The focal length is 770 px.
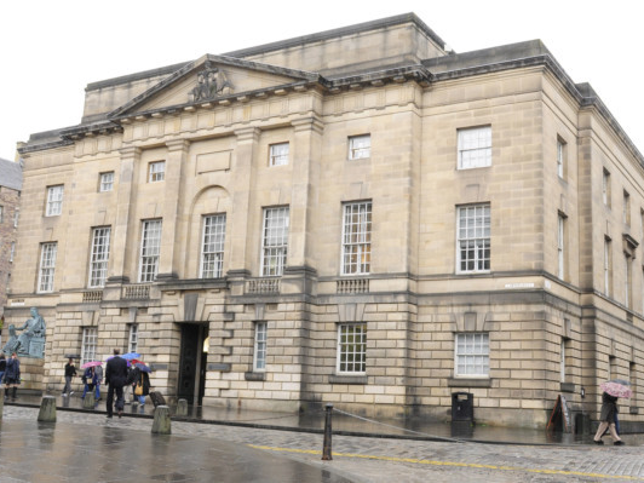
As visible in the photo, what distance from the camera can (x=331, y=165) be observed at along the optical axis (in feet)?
105

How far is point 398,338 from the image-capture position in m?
28.9

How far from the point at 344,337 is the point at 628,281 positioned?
16.1 meters

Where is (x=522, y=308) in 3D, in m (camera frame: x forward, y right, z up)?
(27.37, 7.21, -2.40)

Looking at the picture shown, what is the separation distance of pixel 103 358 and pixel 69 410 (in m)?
9.35

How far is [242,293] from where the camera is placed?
31.7 metres

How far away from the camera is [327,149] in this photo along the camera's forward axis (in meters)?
32.3

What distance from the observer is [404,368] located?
28586 mm

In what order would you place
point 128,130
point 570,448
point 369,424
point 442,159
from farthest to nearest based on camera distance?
point 128,130 → point 442,159 → point 369,424 → point 570,448

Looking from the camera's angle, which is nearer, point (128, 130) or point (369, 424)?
point (369, 424)

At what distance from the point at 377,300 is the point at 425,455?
13.3 m

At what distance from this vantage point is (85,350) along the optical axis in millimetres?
37579

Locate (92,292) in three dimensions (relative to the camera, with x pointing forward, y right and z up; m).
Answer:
(37.57, -11.12, -2.47)

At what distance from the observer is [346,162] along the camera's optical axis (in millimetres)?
31702

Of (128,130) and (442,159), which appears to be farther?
(128,130)

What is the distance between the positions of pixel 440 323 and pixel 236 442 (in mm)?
13580

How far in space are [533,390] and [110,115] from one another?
923 inches

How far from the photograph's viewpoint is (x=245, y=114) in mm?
33626

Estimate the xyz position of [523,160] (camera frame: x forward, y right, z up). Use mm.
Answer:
(28551, 7565, 3046)

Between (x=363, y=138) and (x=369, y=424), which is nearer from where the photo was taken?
(x=369, y=424)

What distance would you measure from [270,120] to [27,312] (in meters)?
18.0

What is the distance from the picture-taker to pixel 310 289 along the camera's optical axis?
101ft

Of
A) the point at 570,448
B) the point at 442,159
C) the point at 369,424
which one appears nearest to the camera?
the point at 570,448
